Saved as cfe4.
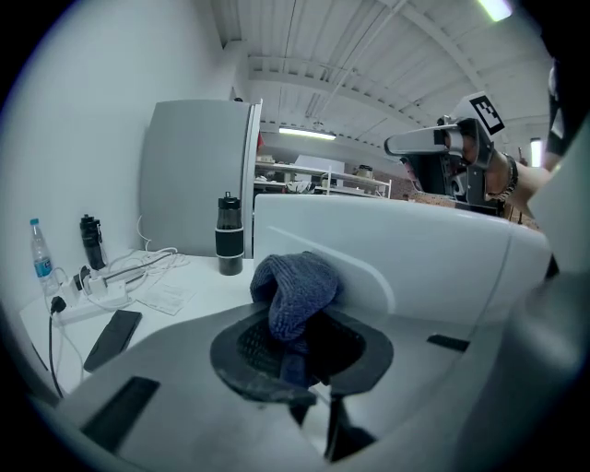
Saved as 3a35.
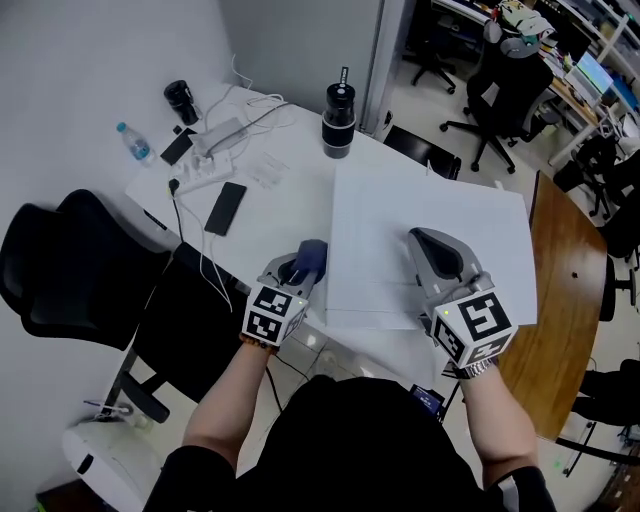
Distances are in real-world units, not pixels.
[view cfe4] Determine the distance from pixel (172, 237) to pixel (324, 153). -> My estimate is 3.81 metres.
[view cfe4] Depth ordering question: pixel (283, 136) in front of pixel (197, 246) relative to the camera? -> No.
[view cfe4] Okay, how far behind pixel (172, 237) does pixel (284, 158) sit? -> My estimate is 3.08 metres.
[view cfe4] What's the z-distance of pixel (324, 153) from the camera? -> Its depth is about 3.41 metres.
